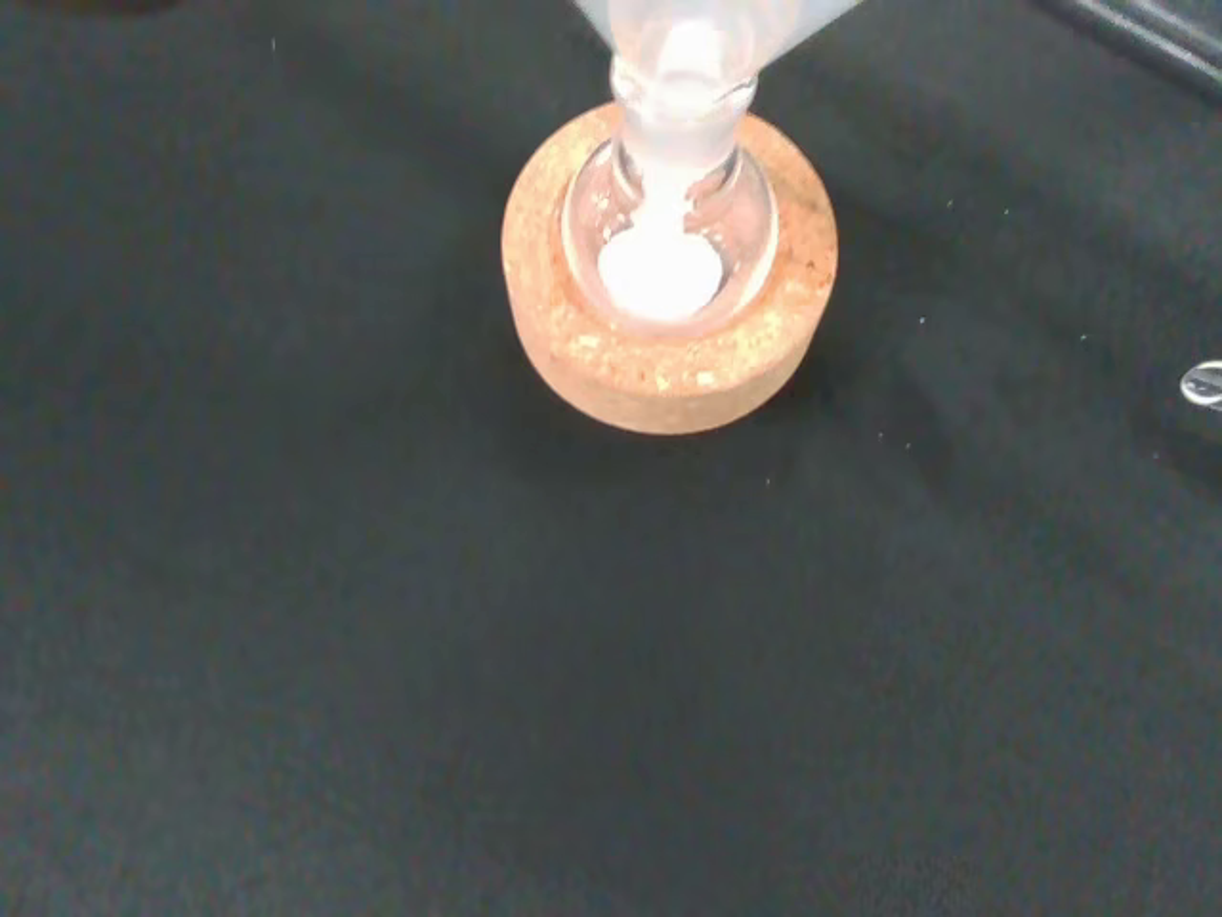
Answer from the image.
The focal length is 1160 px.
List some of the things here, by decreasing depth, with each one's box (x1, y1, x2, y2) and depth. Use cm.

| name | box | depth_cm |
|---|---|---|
| white powder | [598, 168, 724, 323] | 26.5 |
| cork ring stand | [502, 103, 838, 436] | 26.3 |
| clear glass flask | [561, 0, 861, 336] | 25.4 |

